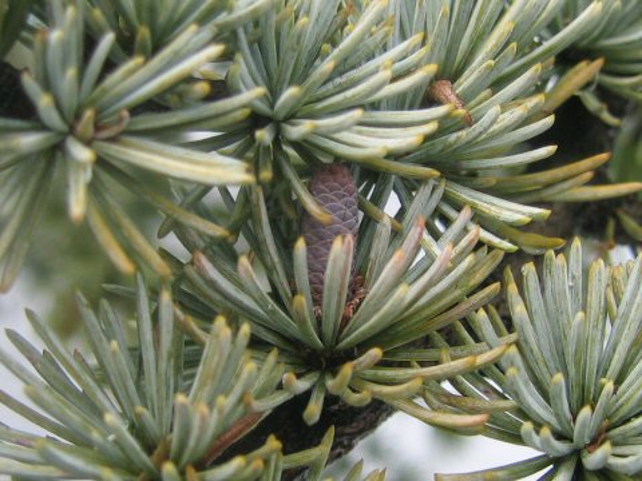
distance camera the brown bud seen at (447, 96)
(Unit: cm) Approximately 17.4 centimetres.
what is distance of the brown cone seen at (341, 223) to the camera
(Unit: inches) 6.6 inches or so.
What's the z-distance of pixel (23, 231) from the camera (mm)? Estimated at 148 millimetres.
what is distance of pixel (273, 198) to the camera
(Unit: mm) It's 173 millimetres away.
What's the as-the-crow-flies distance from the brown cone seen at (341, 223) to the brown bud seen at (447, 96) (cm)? My estimate is 2.2 centimetres.
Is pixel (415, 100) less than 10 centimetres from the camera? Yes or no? no
